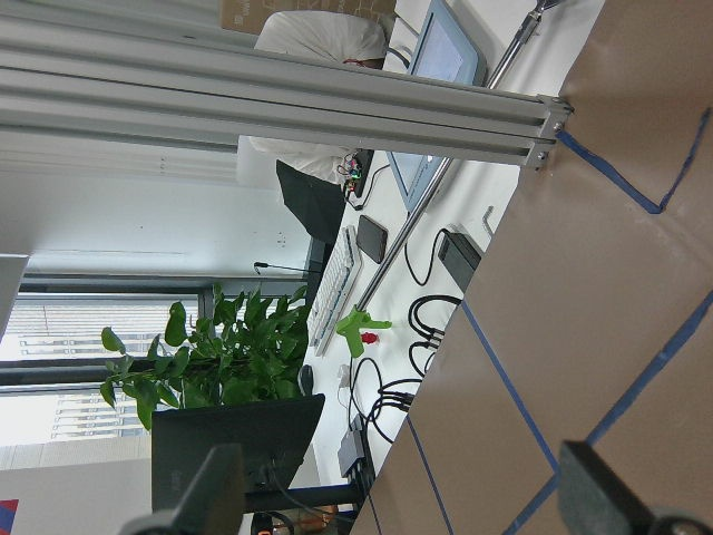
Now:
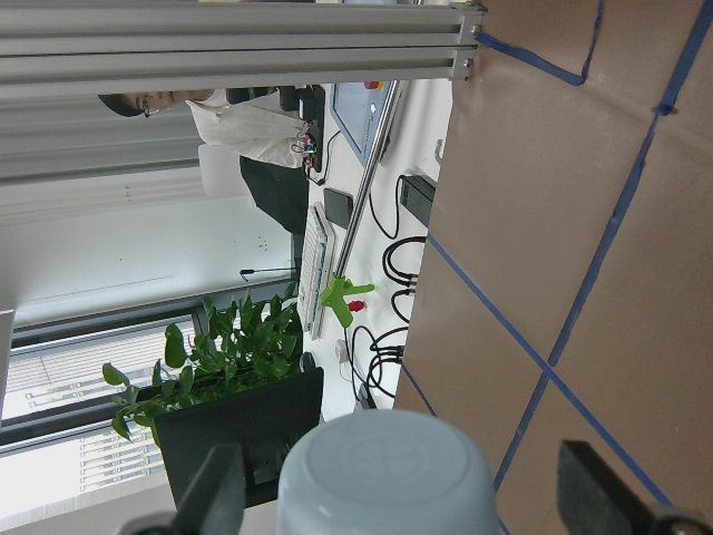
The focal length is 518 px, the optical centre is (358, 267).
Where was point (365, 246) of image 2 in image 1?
[391, 284]
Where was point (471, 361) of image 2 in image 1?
[481, 438]
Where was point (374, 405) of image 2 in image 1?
[367, 439]
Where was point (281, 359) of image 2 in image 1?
[277, 359]
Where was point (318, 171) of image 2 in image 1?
[357, 196]
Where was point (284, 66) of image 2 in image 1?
[366, 130]
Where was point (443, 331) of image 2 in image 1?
[458, 399]
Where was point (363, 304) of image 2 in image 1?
[376, 338]
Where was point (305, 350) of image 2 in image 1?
[306, 363]
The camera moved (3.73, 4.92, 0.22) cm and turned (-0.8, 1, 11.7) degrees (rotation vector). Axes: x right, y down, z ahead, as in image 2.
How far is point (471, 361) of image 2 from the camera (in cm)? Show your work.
In image 1: (481, 438)
Lens distortion: small
With the camera's turn undone = (481, 438) rotated by (0.8, -1, -11.7) degrees = (502, 402)
Parallax in y = 402 − 361 = 41 px
Pixels from centre = 402 − 267 = 135 px
Depth = (focal length × move down − pixels from centre × move ahead) ÷ parallax = (518 × 4.92 − 135 × 0.22) ÷ 41 = (2548.56 − 29.7) ÷ 41 = 2518.86 ÷ 41 = 61.4 cm
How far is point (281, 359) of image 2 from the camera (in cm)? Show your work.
In image 1: (277, 359)
Lens distortion: small
With the camera's turn undone = (277, 359) rotated by (0.8, -1, -11.7) degrees = (288, 367)
Parallax in y = 367 − 359 = 8 px, too small to triangulate
Depth by eye ≈ 297.5 cm
